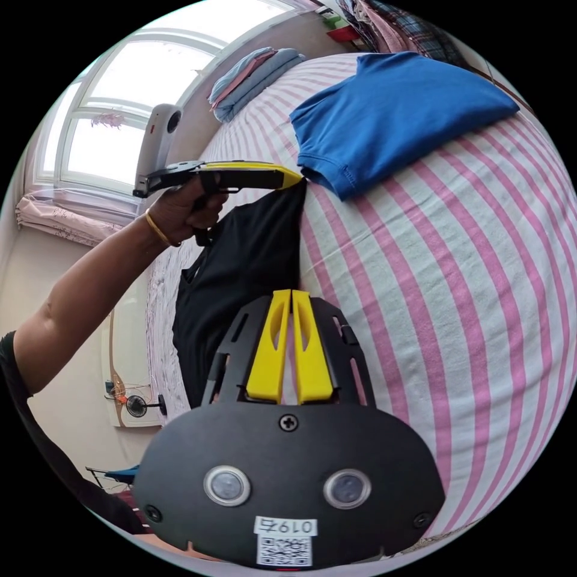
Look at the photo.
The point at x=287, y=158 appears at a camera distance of 25.4 centimetres.
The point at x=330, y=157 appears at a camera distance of 16.7 centimetres.
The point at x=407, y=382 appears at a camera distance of 10.8 centimetres.
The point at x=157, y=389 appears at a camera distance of 105.5 centimetres.
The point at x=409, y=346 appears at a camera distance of 11.3 centimetres.
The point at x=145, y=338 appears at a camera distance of 136.8 centimetres.
